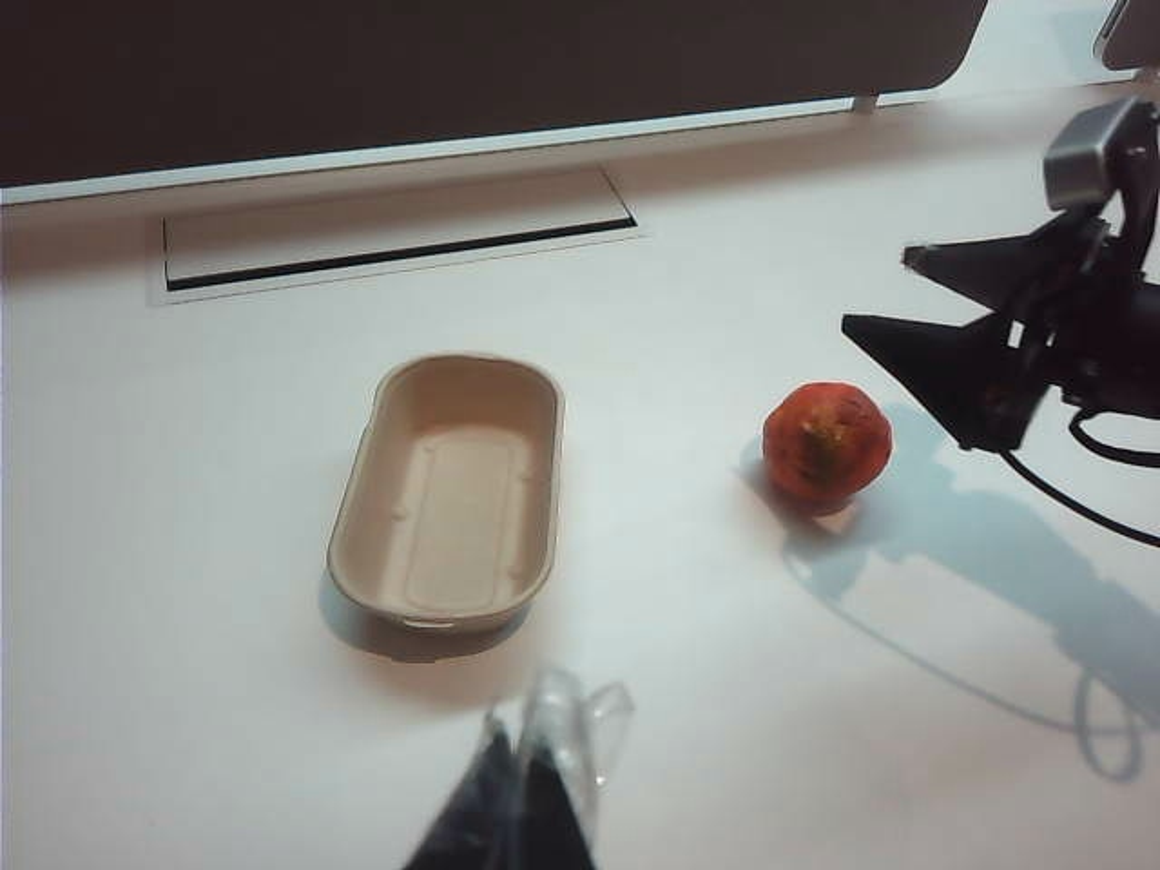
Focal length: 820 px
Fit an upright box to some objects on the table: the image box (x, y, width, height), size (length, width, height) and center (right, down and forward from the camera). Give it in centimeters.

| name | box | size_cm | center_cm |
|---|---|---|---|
| beige cardboard tray | [328, 355, 236, 278] | [18.6, 11.2, 5.0] | [-7.0, 3.7, 47.1] |

